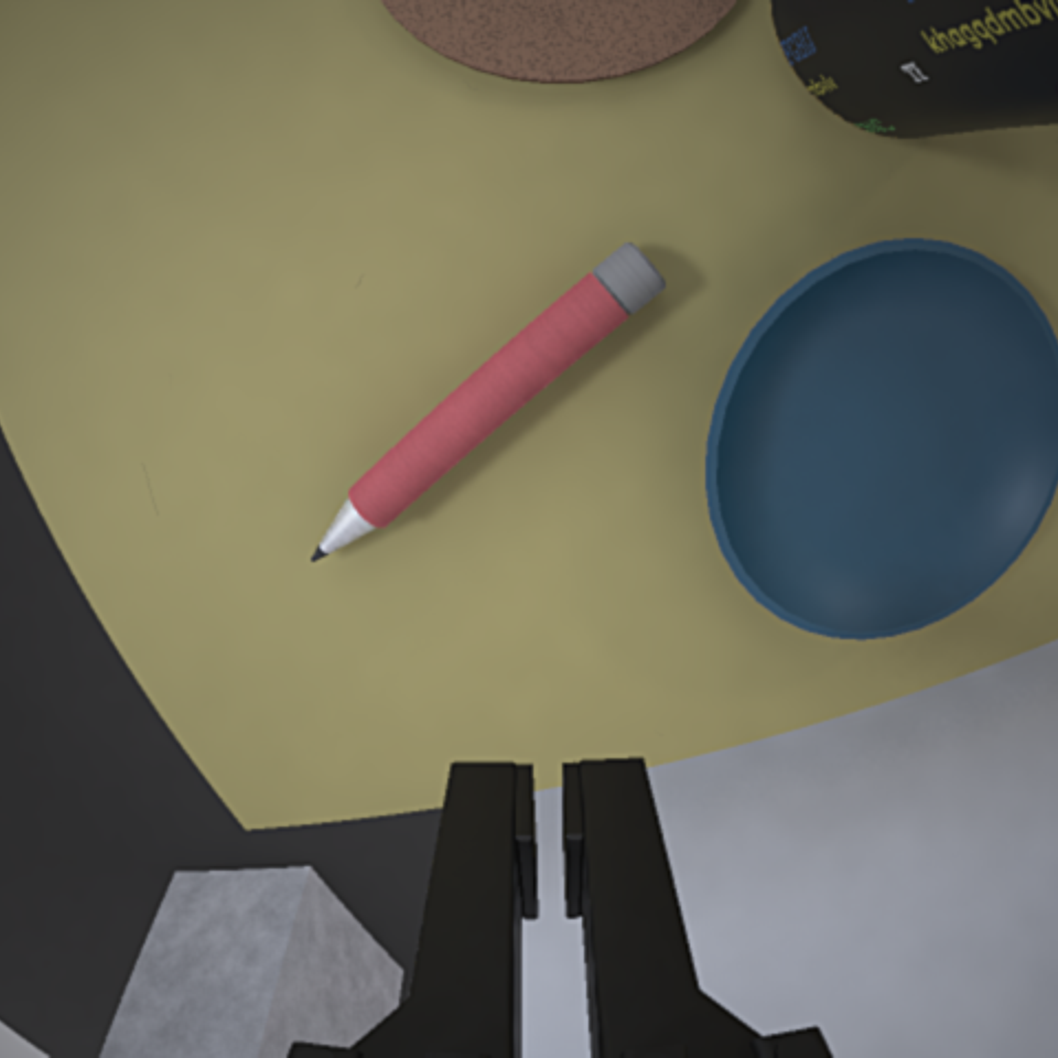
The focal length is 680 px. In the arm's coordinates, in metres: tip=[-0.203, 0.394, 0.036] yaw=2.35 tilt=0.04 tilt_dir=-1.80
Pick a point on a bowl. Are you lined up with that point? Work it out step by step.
Bowl: at (887, 439)
Where the gripper would land: (548, 522)
Error right in the image: about 0.099 m
Error up in the image: about 0.027 m
Image right, in the arm's axes = (cos(yaw), sin(yaw)) = (cos(2.35), sin(2.35)) = (-0.703, 0.711)
Image up, in the arm's axes = (-sin(yaw), cos(yaw)) = (-0.711, -0.703)
Move = error right * image right + error up * image up = 0.099 * (-0.703, 0.711) + 0.027 * (-0.711, -0.703) = (-0.089, 0.051) m
New position = tip + move = (-0.203, 0.394) + (-0.089, 0.051) = (-0.292, 0.445) m
Length of the move = sqrt((-0.089)^2 + 0.051^2) = 0.103 m
Lined up (within 0.02 m)? 0.103 >= 0.02, so no
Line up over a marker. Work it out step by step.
Marker: at (497, 393)
Where the gripper would land: (548, 522)
Error right in the image: about -0.012 m
Error up in the image: about 0.043 m
Image right, in the arm's axes = (cos(yaw), sin(yaw)) = (cos(2.35), sin(2.35)) = (-0.703, 0.711)
Image up, in the arm's axes = (-sin(yaw), cos(yaw)) = (-0.711, -0.703)
Move = error right * image right + error up * image up = -0.012 * (-0.703, 0.711) + 0.043 * (-0.711, -0.703) = (-0.022, -0.039) m
New position = tip + move = (-0.203, 0.394) + (-0.022, -0.039) = (-0.225, 0.355) m
Length of the move = sqrt((-0.022)^2 + (-0.039)^2) = 0.045 m
Already lined up (within 0.02 m)? 0.045 >= 0.02, so no
